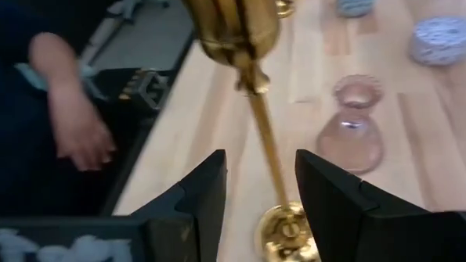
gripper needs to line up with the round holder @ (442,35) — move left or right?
Right
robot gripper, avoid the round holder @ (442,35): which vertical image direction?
Down
